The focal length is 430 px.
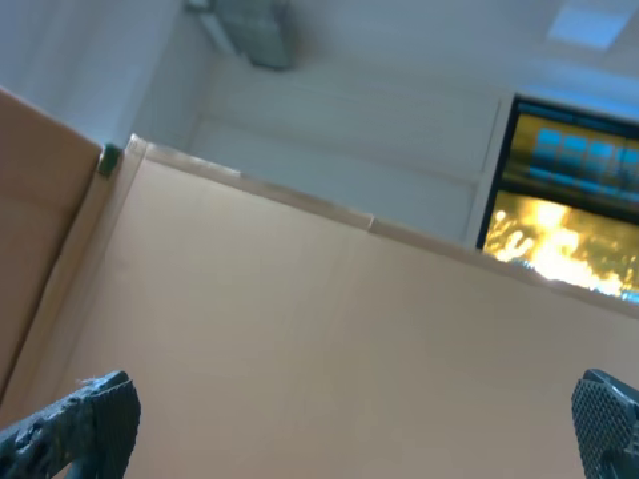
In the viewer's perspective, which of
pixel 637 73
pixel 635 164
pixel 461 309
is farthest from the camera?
pixel 635 164

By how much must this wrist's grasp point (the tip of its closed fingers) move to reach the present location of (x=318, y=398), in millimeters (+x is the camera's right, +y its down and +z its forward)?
(-8, 256, 694)

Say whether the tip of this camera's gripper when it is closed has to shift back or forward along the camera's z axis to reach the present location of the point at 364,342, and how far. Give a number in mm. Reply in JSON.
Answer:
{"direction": "forward", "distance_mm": 701}

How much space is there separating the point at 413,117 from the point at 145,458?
2187 millimetres

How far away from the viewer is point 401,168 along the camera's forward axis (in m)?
2.443

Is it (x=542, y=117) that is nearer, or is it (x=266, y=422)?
(x=266, y=422)

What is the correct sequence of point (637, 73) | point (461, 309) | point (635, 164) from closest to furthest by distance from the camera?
1. point (461, 309)
2. point (637, 73)
3. point (635, 164)

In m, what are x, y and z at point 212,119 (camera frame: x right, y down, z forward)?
(-0.638, -0.726, 2.672)

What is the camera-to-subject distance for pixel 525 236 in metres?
2.362

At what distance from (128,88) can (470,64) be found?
1.828 metres

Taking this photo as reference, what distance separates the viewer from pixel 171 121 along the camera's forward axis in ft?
8.265

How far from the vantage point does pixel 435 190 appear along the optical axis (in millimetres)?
2394

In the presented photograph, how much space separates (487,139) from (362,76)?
829 millimetres

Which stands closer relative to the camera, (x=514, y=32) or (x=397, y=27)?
(x=514, y=32)

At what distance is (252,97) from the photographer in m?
2.659

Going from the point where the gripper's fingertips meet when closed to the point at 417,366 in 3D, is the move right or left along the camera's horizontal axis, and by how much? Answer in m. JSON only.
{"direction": "right", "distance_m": 0.172}

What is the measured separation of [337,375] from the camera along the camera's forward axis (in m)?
0.792

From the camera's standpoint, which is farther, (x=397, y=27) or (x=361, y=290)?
(x=397, y=27)

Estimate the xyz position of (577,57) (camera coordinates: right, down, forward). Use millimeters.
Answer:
(1315, -929, 2077)

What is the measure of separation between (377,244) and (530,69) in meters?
1.990

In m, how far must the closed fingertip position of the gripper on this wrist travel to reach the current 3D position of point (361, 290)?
0.724

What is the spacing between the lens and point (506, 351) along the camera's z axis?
763mm

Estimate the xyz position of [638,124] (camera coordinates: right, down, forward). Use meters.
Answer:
(1.840, -0.666, 2.312)

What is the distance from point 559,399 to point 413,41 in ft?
7.026

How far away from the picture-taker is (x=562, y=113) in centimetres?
240.7

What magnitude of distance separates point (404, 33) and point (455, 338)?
2055mm

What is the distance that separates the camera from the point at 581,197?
2.343 metres
